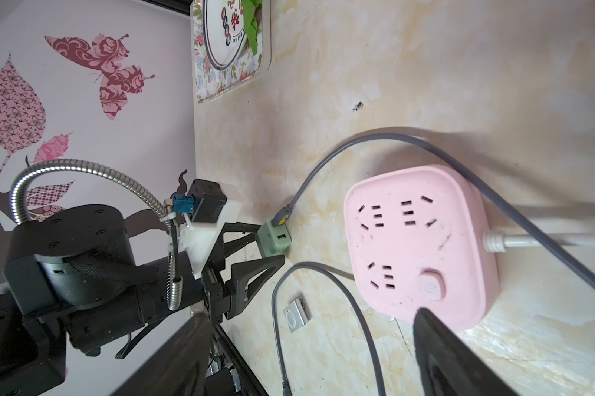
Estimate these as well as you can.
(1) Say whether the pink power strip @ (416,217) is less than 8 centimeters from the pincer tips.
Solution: no
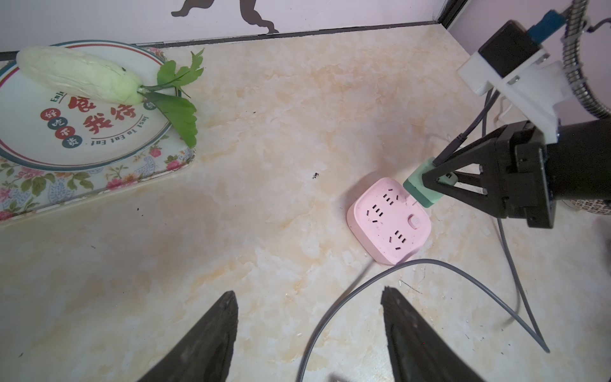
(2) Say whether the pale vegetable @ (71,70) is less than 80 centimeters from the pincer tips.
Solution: yes
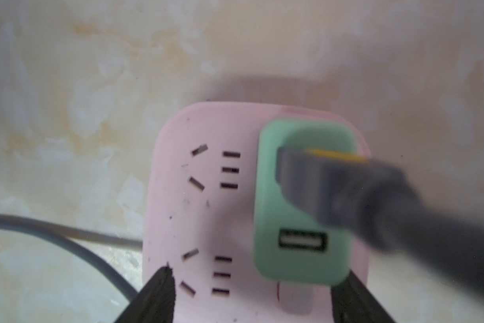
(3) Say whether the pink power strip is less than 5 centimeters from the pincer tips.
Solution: yes
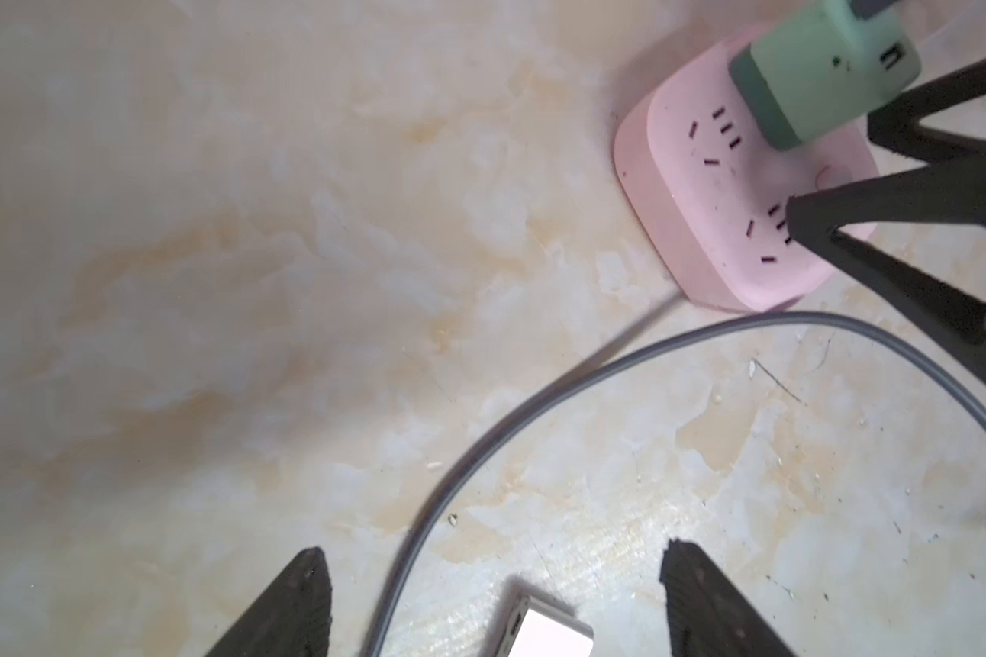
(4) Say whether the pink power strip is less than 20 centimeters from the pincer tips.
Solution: yes
